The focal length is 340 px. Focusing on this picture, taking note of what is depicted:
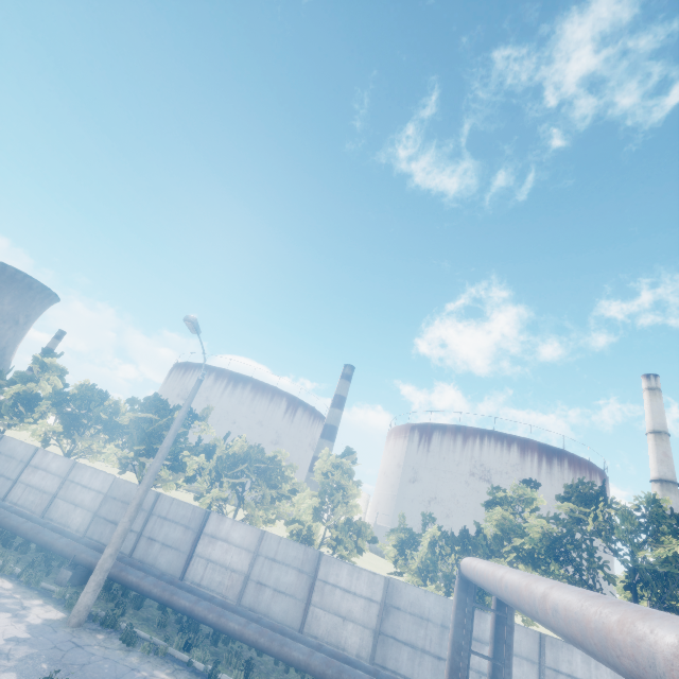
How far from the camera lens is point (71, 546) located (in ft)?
44.8

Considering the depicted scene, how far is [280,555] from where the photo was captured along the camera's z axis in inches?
592

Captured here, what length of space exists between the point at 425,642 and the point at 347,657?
3.36m

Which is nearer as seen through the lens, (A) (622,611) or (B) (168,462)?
(A) (622,611)

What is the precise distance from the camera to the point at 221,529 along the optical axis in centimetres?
1590

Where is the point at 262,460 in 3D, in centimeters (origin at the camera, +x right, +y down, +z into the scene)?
(-459, 726, 2028)

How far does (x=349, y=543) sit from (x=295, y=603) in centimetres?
356

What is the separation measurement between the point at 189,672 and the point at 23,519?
10.4 m

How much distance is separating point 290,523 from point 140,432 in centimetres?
1092

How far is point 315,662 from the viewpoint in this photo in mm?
10797

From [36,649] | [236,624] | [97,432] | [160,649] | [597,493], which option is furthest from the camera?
[97,432]

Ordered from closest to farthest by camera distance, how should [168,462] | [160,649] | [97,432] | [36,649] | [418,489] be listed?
[36,649], [160,649], [168,462], [97,432], [418,489]

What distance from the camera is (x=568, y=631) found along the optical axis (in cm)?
359

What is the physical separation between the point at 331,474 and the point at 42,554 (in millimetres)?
13015

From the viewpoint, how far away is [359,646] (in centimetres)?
1308

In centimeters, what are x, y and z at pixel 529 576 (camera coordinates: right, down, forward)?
(286, 355, 509)

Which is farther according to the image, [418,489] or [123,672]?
[418,489]

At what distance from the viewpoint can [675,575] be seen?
13234 millimetres

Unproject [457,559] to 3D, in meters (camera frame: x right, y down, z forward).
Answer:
(5.73, 10.67, 16.45)

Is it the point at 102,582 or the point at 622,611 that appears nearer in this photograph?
the point at 622,611

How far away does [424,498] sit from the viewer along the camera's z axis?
7394 centimetres

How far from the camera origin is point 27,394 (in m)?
24.9

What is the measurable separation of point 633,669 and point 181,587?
15301 millimetres
